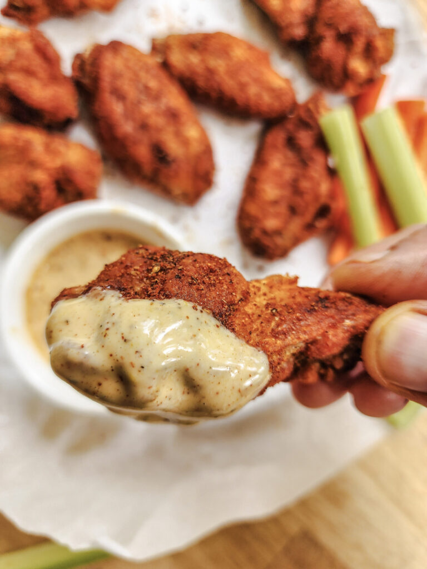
The camera is separated from the orange carrot piece @ <368, 98> by 11 inches.
From the lens, the celery stick @ <352, 171> is about 11 inches away.
